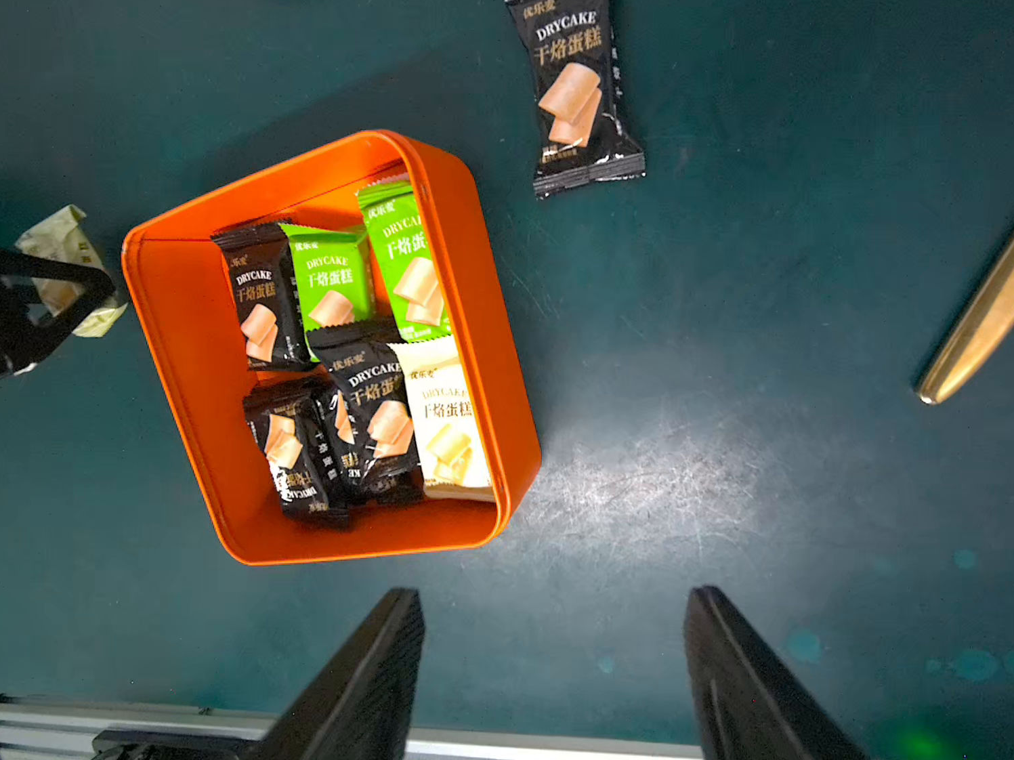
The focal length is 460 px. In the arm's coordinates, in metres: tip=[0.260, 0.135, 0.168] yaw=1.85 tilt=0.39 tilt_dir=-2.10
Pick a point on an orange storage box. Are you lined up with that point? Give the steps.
Orange storage box: pixel (173, 263)
Where the gripper would land: (628, 410)
Gap right in the image ≈ -0.264 m
Gap up in the image ≈ 0.071 m
Image right, in the arm's axes = (cos(yaw), sin(yaw)) = (cos(1.85), sin(1.85)) = (-0.276, 0.961)
Image up, in the arm's axes = (-sin(yaw), cos(yaw)) = (-0.961, -0.276)
Move = gap right × image right + gap up × image up = -0.264 × (-0.276, 0.961) + 0.071 × (-0.961, -0.276) = (0.005, -0.273) m
Target = tip + move = (0.260, 0.135) + (0.005, -0.273) = (0.265, -0.138) m
Distance to move = √(0.005² + (-0.273)²) = 0.273 m
Lined up (within 0.02 m)? 0.273 ≥ 0.02, so no
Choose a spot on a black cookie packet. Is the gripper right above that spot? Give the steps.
Black cookie packet: pixel (282, 416)
Where the gripper would land: (628, 410)
Gap right in the image ≈ -0.200 m
Gap up in the image ≈ -0.011 m
Image right, in the arm's axes = (cos(yaw), sin(yaw)) = (cos(1.85), sin(1.85)) = (-0.276, 0.961)
Image up, in the arm's axes = (-sin(yaw), cos(yaw)) = (-0.961, -0.276)
Move = gap right × image right + gap up × image up = -0.200 × (-0.276, 0.961) + (-0.011) × (-0.961, -0.276) = (0.066, -0.189) m
Target = tip + move = (0.260, 0.135) + (0.066, -0.189) = (0.326, -0.054) m
Distance to move = √(0.066² + (-0.189)²) = 0.200 m
Lined up (within 0.02 m)? 0.200 ≥ 0.02, so no
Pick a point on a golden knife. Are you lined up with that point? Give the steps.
Golden knife: pixel (1009, 289)
Where the gripper would land: (628, 410)
Gap right in the image ≈ 0.153 m
Gap up in the image ≈ 0.063 m
Image right, in the arm's axes = (cos(yaw), sin(yaw)) = (cos(1.85), sin(1.85)) = (-0.276, 0.961)
Image up, in the arm's axes = (-sin(yaw), cos(yaw)) = (-0.961, -0.276)
Move = gap right × image right + gap up × image up = 0.153 × (-0.276, 0.961) + 0.063 × (-0.961, -0.276) = (-0.103, 0.130) m
Target = tip + move = (0.260, 0.135) + (-0.103, 0.130) = (0.157, 0.265) m
Distance to move = √((-0.103)² + 0.130²) = 0.166 m
Lined up (within 0.02 m)? 0.166 ≥ 0.02, so no
